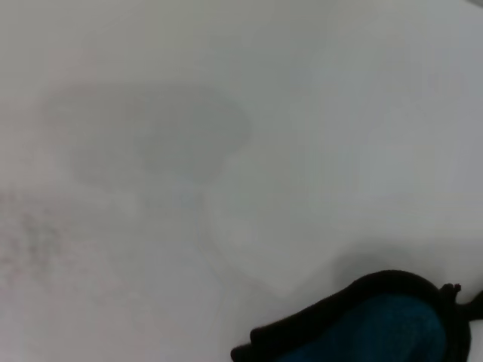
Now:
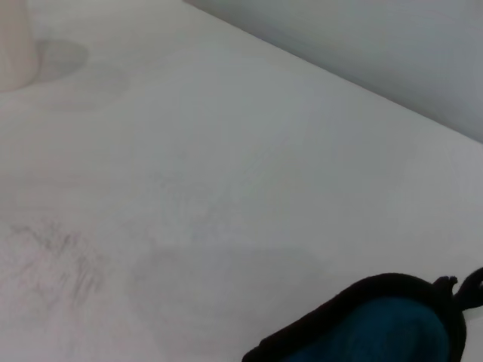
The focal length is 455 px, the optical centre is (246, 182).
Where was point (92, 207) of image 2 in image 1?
[10, 153]
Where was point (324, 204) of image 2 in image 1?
[273, 104]
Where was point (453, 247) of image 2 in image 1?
[407, 129]
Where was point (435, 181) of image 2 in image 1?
[382, 55]
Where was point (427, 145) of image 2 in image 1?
[370, 11]
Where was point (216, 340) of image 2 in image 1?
[194, 278]
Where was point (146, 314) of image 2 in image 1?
[113, 267]
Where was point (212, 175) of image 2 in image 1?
[142, 88]
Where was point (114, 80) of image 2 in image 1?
out of view
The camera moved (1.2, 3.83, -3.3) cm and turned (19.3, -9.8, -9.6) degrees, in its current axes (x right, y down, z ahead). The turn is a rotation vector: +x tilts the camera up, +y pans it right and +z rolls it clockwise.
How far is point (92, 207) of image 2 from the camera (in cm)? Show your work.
Match in image 1: (10, 153)
Lens distortion: small
Corrected for the turn = (10, 153) rotated by (-19.3, 9.8, 9.6) degrees = (93, 274)
Parallax in y = 274 − 207 = 67 px
Pixels from centre = 274 − 182 = 92 px
Depth = (focal length × move down − pixels from centre × move ahead) / parallax = (455 × 3.83 − 92 × (-3.3)) / 67 = (1742.65 − (-303.6)) / 67 = 2046.25 / 67 = 30.5 cm
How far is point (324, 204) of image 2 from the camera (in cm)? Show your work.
Match in image 1: (273, 104)
Lens distortion: small
Corrected for the turn = (273, 104) rotated by (-19.3, 9.8, 9.6) degrees = (353, 271)
Parallax in y = 271 − 204 = 67 px
Pixels from centre = 271 − 182 = 89 px
Depth = (focal length × move down − pixels from centre × move ahead) / parallax = (455 × 3.83 − 89 × (-3.3)) / 67 = (1742.65 − (-293.7)) / 67 = 2036.35 / 67 = 30.4 cm
